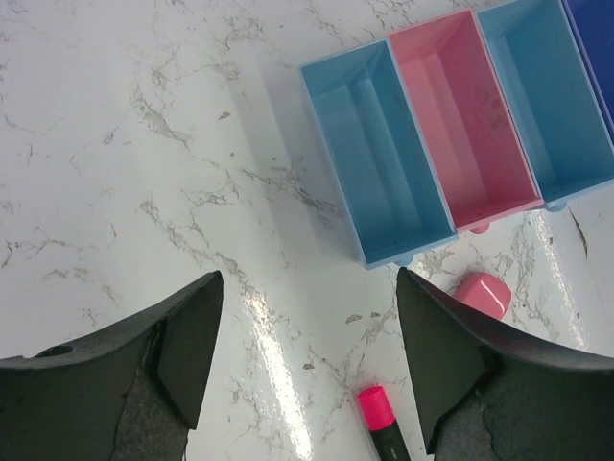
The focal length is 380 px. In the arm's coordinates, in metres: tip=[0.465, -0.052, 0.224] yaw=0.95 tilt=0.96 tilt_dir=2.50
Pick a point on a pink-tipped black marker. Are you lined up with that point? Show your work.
Pink-tipped black marker: at (378, 413)
Where the gripper would land if lowered vertically: (306, 269)
Offset right in the image ≈ 0.065 m
Offset up in the image ≈ -0.131 m
Image right, in the arm's axes = (cos(yaw), sin(yaw)) = (cos(0.95), sin(0.95)) = (0.582, 0.813)
Image up, in the arm's axes = (-sin(yaw), cos(yaw)) = (-0.813, 0.582)
Move = offset right × image right + offset up × image up = 0.065 × (0.582, 0.813) + (-0.131) × (-0.813, 0.582) = (0.144, -0.023) m
Goal = tip + move = (0.465, -0.052) + (0.144, -0.023) = (0.609, -0.075) m
Length of the move = √(0.144² + (-0.023)²) = 0.146 m
Lined up (within 0.02 m)? 0.146 ≥ 0.02, so no
